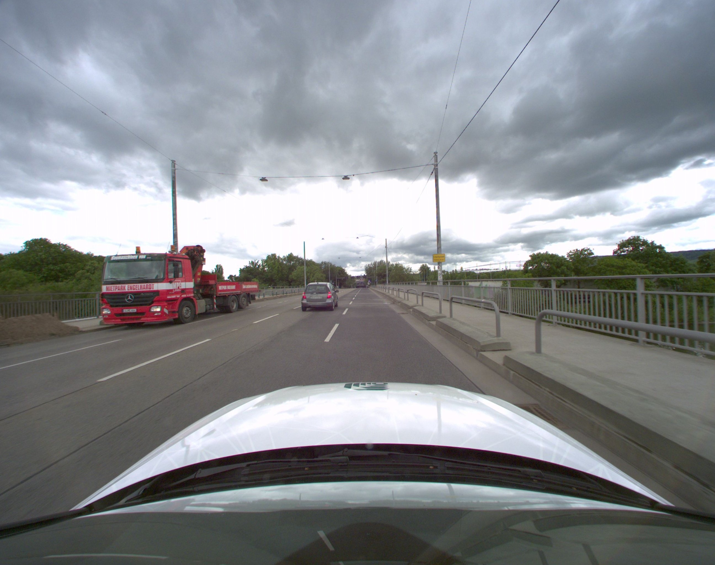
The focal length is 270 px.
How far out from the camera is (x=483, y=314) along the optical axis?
10048 mm

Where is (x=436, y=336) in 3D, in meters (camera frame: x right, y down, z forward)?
(2.02, 1.50, 7.31)

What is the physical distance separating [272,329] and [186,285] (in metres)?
5.71

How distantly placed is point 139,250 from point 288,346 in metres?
9.80

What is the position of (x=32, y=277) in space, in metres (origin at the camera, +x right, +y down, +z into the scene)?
(-92.00, -0.90, 74.52)

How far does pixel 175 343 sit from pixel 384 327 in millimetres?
5971

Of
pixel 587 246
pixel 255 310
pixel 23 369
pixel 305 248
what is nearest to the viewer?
pixel 23 369

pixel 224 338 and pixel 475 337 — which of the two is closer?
pixel 475 337

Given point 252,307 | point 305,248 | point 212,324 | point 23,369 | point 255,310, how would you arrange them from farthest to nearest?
point 305,248
point 252,307
point 255,310
point 212,324
point 23,369

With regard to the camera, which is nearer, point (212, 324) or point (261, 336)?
point (261, 336)

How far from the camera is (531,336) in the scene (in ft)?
19.9

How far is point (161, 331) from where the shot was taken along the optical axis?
921 cm

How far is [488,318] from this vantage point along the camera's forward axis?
904 centimetres

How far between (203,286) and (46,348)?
6465 mm

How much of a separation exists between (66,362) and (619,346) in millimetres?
10960

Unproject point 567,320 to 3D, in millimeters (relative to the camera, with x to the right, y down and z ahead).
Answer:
(5337, 1017, 6957)

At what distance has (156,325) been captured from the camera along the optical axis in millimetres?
10751

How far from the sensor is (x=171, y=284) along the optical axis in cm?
1071

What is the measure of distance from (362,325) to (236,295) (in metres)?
10.1

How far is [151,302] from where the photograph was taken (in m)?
10.2

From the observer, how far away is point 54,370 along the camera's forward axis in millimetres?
4862

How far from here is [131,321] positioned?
10.1m

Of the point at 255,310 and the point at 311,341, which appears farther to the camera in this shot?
the point at 255,310
